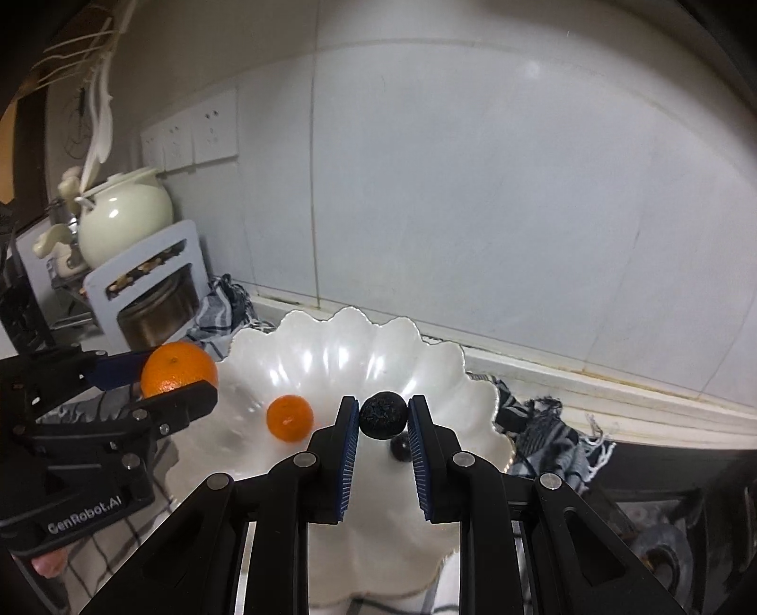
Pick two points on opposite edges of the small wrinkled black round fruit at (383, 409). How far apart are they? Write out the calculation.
Physical size ≈ 2.1 cm
Endpoints: (383, 391), (383, 439)
Apparent size = 439 − 391 = 48 px
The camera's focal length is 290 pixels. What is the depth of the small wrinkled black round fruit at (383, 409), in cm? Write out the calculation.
Distance = focal length × physical size ÷ apparent size = 290 × 2.1 ÷ 48 = 12.7 cm
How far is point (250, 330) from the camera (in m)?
0.284
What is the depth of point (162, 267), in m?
0.289
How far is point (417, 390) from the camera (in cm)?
29.8
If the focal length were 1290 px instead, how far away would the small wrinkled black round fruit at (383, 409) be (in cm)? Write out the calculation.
Distance = focal length × physical size ÷ apparent size = 1290 × 2.1 ÷ 48 = 56.4 cm
